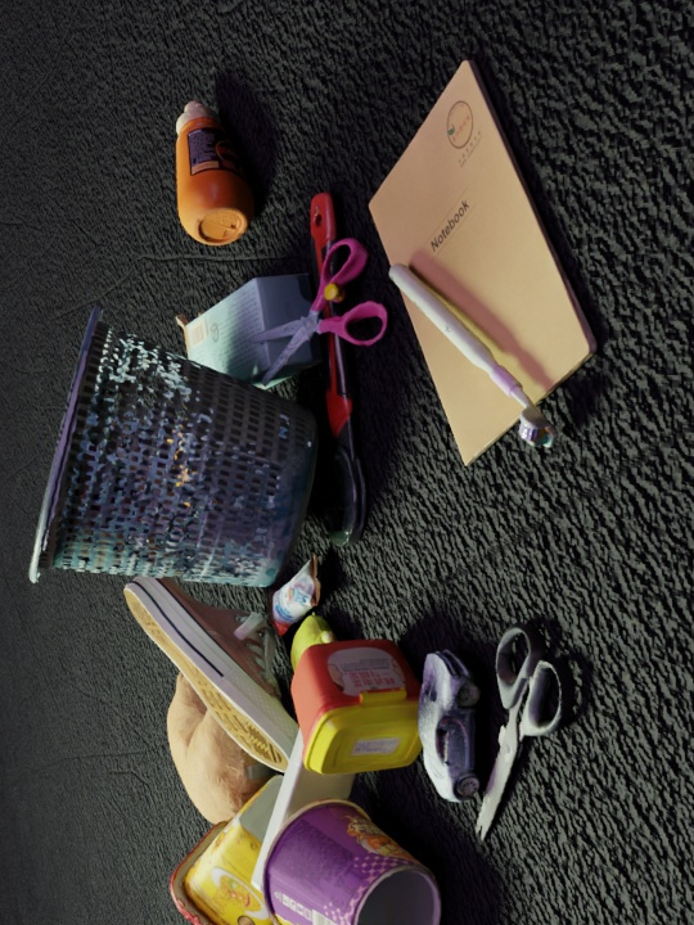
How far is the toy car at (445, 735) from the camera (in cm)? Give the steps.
Edges: (448, 650), (448, 801)
Actual span ≈ 10.1 cm
Span in pixels = 801 − 650 = 151 px
Focal length ≈ 1180 px
Depth = focal length × actual span / span in pixels = 1180 × 10.1 / 151 = 78.9 cm
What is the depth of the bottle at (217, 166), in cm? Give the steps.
Edges: (205, 105), (209, 246)
Actual span ≈ 12.6 cm
Span in pixels = √((209 − 205)² + (246 − 105)²) = 141 px
Depth = focal length × actual span / span in pixels = 1180 × 12.6 / 141 = 105.4 cm
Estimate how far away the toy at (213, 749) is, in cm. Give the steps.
Edges: (175, 680), (267, 780)
Actual span ≈ 13.5 cm
Span in pixels = √((267 − 175)² + (780 − 680)²) = 136 px
Depth = focal length × actual span / span in pixels = 1180 × 13.5 / 136 = 117.1 cm
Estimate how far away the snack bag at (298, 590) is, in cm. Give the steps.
Edges: (316, 554), (278, 635)
Actual span ≈ 7.6 cm
Span in pixels = √((316 − 278)² + (635 − 554)²) = 89 px
Depth = focal length × actual span / span in pixels = 1180 × 7.6 / 89 = 100.8 cm
